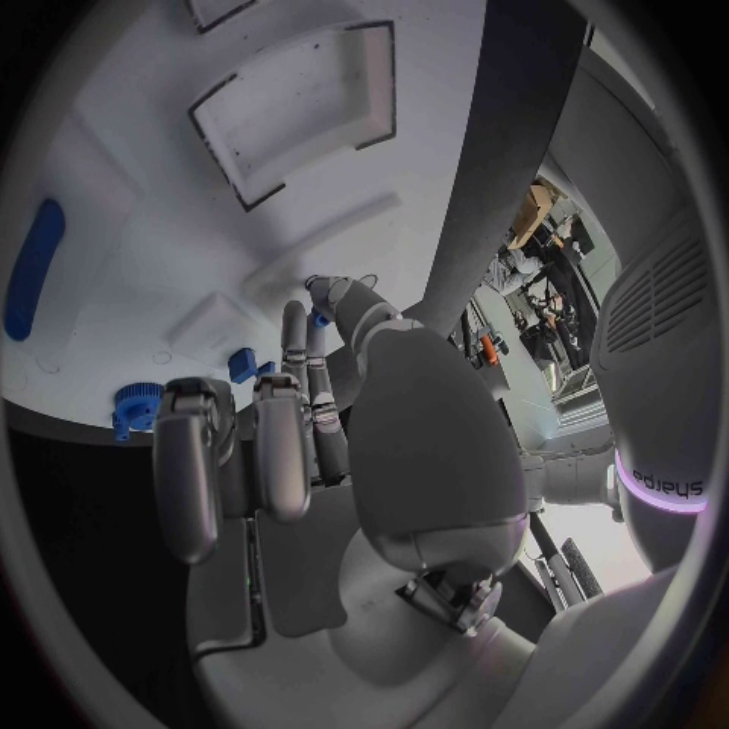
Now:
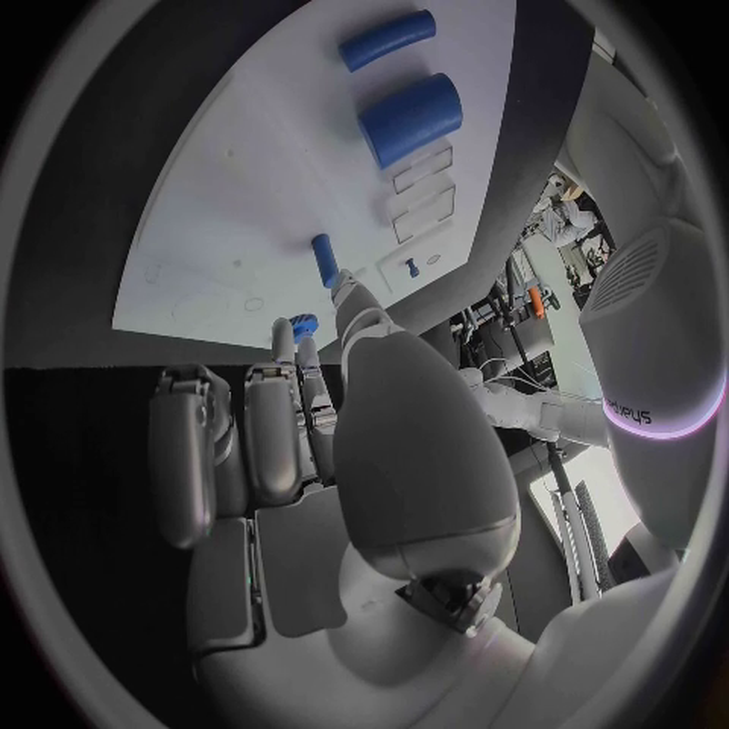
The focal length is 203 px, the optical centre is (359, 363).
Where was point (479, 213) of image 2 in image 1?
[446, 201]
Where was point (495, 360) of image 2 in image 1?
hidden
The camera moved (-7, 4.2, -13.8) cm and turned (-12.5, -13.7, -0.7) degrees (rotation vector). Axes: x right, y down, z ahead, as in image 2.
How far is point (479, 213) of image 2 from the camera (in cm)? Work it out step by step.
In image 1: (446, 201)
Lens distortion: too large to triangulate
Depth ≈ 22.7 cm
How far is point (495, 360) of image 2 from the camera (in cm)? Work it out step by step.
In image 1: hidden, so can't triangulate
Depth ≈ 135.3 cm
